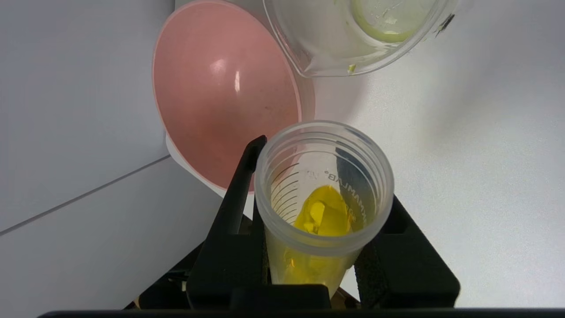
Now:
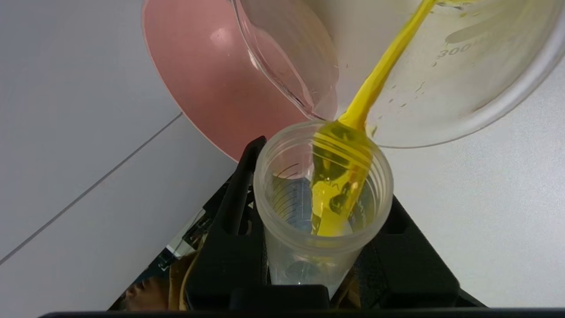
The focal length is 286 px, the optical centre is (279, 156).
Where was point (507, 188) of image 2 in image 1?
[454, 209]
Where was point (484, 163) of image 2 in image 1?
[432, 185]
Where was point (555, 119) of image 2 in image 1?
[475, 135]
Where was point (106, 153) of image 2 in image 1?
[67, 180]
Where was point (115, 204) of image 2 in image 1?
[50, 250]
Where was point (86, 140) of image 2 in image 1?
[53, 158]
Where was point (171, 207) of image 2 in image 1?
[109, 277]
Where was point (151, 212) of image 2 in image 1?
[85, 277]
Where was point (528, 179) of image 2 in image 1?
[467, 196]
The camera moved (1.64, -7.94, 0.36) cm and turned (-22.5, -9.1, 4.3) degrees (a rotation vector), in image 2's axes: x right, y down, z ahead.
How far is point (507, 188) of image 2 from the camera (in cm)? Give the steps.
In image 1: (454, 209)
Lens distortion: small
With the camera's turn undone = (454, 209) rotated by (22.5, 9.1, -4.3) degrees = (527, 77)
Shift in y = 77 - 188 = -111 px
Pixels from centre = 77 - 156 = -79 px
Depth = (focal length * move down - pixels from centre * move ahead) / shift = (286 * (-7.94) - (-79) * 0.36) / (-111) = (-2270.84 - (-28.44)) / (-111) = -2242.4 / (-111) = 20.2 cm
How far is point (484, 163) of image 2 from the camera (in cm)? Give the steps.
In image 1: (432, 185)
Lens distortion: small
With the camera's turn undone = (432, 185) rotated by (22.5, 9.1, -4.3) degrees = (504, 51)
Shift in y = 51 - 163 = -112 px
Pixels from centre = 51 - 156 = -105 px
Depth = (focal length * move down - pixels from centre * move ahead) / shift = (286 * (-7.94) - (-105) * 0.36) / (-112) = (-2270.84 - (-37.8)) / (-112) = -2233.04 / (-112) = 19.9 cm
